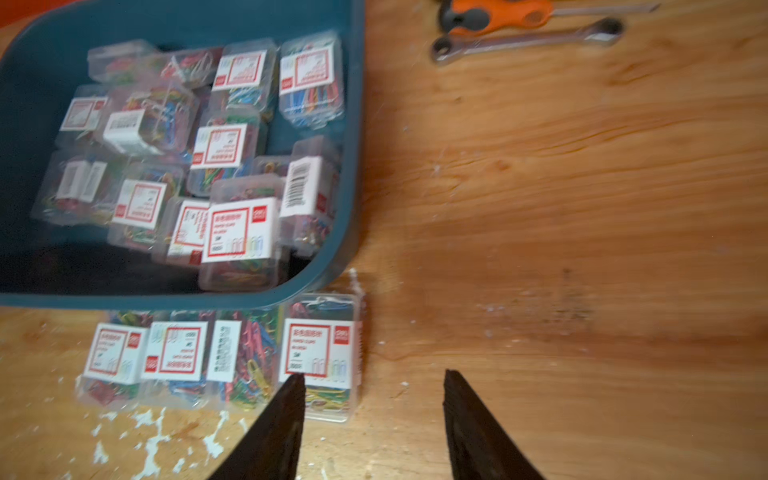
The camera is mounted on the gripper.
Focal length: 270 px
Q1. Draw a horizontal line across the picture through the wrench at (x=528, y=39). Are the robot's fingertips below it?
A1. yes

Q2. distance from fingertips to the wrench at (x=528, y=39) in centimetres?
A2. 25.8 cm

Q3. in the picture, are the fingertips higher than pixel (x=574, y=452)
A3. yes

